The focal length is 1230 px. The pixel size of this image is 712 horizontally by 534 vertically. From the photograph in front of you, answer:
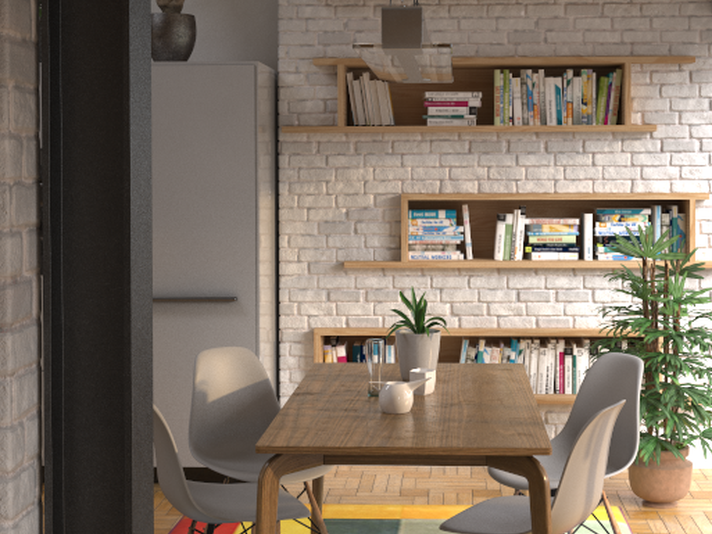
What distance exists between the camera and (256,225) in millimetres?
5767

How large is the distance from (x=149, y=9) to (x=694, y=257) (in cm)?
452

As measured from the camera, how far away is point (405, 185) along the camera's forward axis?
6188 millimetres

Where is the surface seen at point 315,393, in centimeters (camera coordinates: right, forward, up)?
(-13, 413, -42)

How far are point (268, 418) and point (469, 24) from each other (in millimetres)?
2402

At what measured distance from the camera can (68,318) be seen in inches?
77.9

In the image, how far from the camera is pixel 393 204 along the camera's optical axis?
244 inches

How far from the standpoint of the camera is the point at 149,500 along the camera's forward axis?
204cm

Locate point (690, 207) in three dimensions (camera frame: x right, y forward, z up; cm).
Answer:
(165, 601, 29)

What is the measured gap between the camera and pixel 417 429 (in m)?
3.56

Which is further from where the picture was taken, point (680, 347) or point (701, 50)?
point (701, 50)

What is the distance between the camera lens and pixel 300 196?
623 centimetres

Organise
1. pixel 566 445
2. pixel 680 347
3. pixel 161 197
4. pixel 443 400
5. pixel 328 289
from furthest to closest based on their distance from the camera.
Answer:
pixel 328 289 → pixel 161 197 → pixel 680 347 → pixel 566 445 → pixel 443 400

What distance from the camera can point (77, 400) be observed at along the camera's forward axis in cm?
199

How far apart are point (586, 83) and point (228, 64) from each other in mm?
1795

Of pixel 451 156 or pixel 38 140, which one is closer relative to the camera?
pixel 38 140

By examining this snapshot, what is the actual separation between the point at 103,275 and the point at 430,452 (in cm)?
157

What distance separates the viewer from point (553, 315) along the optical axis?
6.18m

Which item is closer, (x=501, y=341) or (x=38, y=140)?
(x=38, y=140)

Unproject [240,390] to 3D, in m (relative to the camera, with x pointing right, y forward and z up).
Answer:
(-0.44, 4.74, -0.47)

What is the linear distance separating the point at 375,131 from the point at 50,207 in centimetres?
427

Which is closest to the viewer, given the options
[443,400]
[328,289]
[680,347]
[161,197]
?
[443,400]

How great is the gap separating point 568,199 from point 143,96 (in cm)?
432
